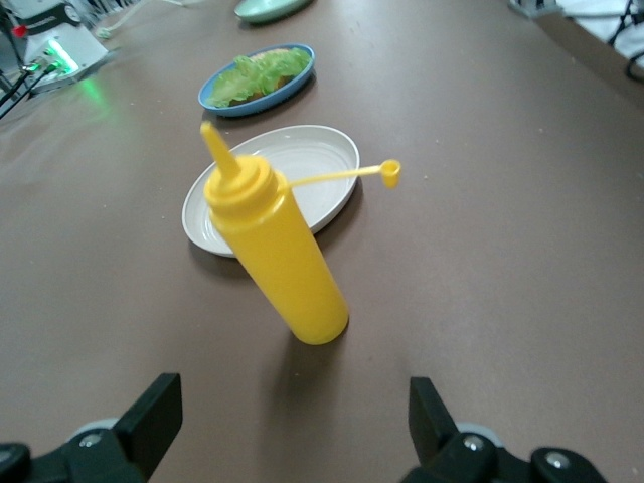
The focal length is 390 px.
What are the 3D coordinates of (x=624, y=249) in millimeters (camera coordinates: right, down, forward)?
(211, 4, 271)

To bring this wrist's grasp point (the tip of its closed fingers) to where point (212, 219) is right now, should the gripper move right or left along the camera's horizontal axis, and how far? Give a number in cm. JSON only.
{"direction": "left", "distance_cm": 4.7}

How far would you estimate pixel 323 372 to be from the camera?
274 millimetres

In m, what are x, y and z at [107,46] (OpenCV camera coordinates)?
(-0.671, -0.606, 1.190)

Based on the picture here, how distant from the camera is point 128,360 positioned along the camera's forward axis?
33.3 cm

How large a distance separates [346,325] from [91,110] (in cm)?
81.1

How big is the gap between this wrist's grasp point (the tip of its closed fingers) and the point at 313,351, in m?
0.126

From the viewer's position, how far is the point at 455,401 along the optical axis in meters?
0.237

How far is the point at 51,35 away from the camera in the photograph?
38.90 inches

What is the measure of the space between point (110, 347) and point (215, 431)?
0.148 m

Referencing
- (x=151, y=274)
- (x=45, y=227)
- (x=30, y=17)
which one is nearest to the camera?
(x=151, y=274)

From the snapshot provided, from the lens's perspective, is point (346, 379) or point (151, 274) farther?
point (151, 274)

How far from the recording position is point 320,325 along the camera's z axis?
27.0cm

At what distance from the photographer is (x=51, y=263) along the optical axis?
1.546 ft

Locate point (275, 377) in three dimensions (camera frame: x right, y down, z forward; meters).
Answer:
(-0.036, 0.098, 0.282)

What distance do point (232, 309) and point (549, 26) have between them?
538mm

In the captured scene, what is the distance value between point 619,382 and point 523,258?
0.328 feet

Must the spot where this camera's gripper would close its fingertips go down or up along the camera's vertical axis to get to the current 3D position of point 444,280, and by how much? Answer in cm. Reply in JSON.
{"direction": "up", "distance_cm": 3.1}

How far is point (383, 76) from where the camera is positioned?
1.789 ft

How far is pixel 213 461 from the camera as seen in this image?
0.254 m

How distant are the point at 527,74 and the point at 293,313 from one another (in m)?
0.402

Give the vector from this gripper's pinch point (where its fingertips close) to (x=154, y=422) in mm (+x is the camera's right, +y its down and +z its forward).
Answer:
(-45, -1, -38)

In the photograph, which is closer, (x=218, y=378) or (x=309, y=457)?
(x=309, y=457)

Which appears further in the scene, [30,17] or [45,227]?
[30,17]

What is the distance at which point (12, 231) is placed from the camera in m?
0.555

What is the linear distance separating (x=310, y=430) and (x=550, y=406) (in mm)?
144

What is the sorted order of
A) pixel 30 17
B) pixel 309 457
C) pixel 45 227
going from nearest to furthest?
1. pixel 309 457
2. pixel 45 227
3. pixel 30 17
